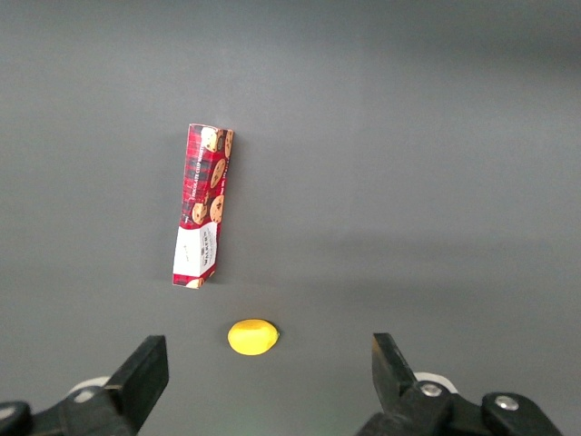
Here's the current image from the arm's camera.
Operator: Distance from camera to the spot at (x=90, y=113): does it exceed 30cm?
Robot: Yes
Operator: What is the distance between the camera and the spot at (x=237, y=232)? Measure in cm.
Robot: Roughly 57.3cm.
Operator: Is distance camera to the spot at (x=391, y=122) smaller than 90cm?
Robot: Yes
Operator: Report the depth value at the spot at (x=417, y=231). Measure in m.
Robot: Somewhere near 0.577m.
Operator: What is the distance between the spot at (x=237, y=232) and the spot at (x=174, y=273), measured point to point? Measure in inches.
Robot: I get 4.7in.
